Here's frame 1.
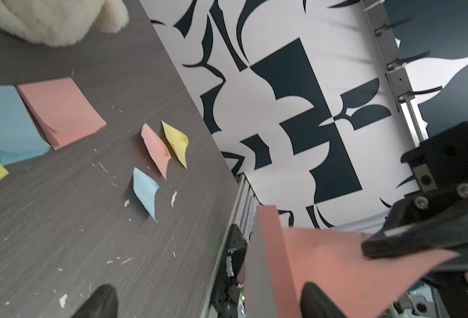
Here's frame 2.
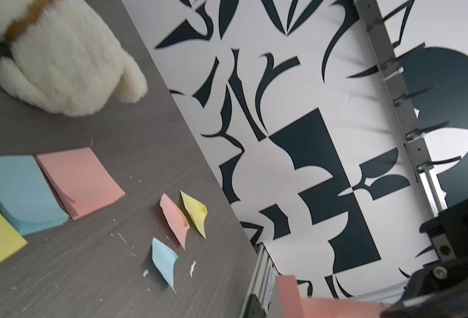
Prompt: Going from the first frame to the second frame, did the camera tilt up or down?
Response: up

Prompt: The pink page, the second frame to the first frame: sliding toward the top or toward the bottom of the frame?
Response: toward the top

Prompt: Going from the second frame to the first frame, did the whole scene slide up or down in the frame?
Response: up

